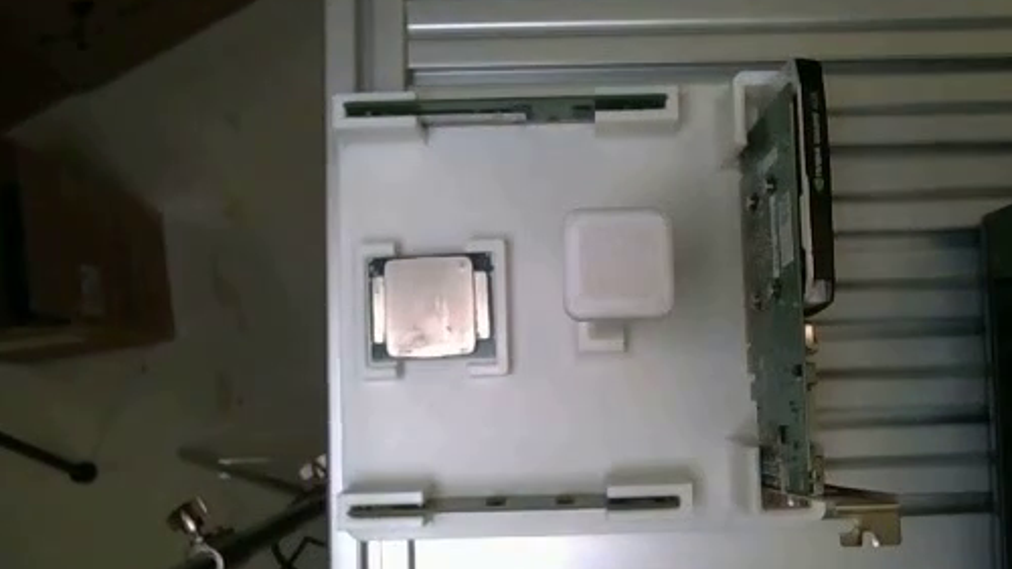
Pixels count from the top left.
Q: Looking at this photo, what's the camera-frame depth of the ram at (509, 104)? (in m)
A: approx. 0.332 m
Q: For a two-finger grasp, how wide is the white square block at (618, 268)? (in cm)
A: approx. 2.8 cm
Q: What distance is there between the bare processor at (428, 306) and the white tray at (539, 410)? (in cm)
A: approx. 6.5 cm
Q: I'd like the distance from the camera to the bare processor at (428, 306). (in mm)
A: approx. 337 mm
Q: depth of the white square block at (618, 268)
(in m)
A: approx. 0.207 m
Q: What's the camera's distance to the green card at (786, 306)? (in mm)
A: approx. 287 mm
